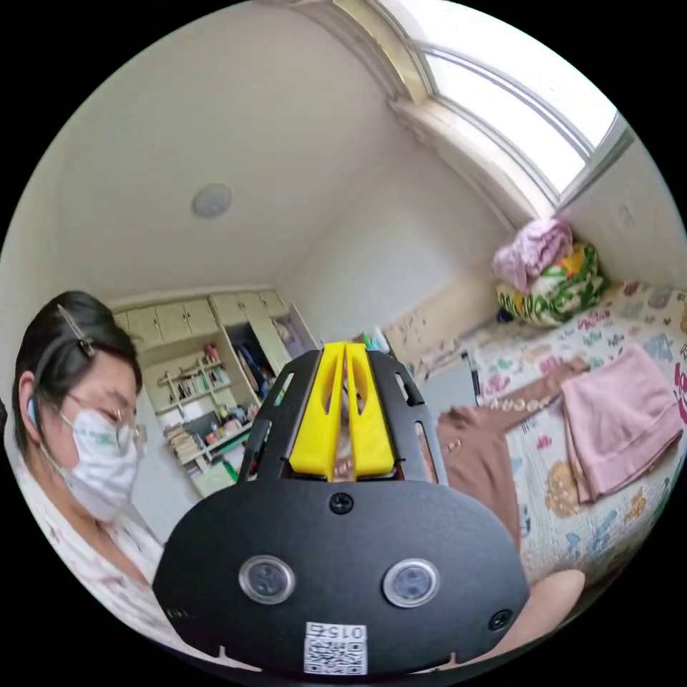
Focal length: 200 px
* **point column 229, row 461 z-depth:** 2.43 m
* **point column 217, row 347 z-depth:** 3.26 m
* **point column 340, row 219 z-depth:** 3.20 m
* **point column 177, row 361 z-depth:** 2.87 m
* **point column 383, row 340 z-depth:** 3.17 m
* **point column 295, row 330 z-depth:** 4.17 m
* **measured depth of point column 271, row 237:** 2.98 m
